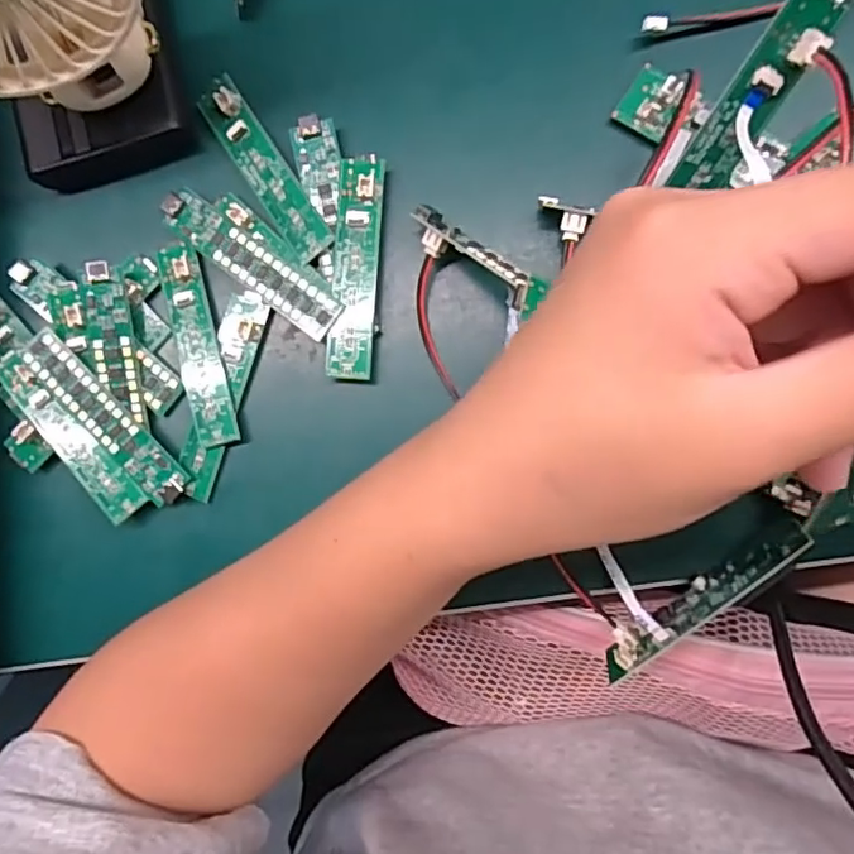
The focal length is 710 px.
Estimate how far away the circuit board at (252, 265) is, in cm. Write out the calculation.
Edges: (169, 195), (335, 322)
Actual span ≈ 8.2 cm
Span in pixels = √((335 − 169)² + (322 − 195)²) = 209 px
Distance = focal length × actual span / span in pixels = 710 × 8.2 / 209 = 27.9 cm
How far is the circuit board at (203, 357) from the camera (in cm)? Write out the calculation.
Edges: (171, 246), (221, 446)
Actual span ≈ 8.2 cm
Span in pixels = √((221 − 171)² + (446 − 246)²) = 206 px
Distance = focal length × actual span / span in pixels = 710 × 8.2 / 206 = 28.3 cm
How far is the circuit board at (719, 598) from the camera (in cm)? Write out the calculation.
Edges: (606, 665), (810, 537)
Actual span ≈ 8.3 cm
Span in pixels = √((810 − 606)² + (665 − 537)²) = 241 px
Distance = focal length × actual span / span in pixels = 710 × 8.3 / 241 = 24.5 cm
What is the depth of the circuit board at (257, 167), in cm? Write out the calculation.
Edges: (211, 87), (321, 254)
Actual span ≈ 7.8 cm
Span in pixels = √((321 − 211)² + (254 − 87)²) = 200 px
Distance = focal length × actual span / span in pixels = 710 × 7.8 / 200 = 27.7 cm
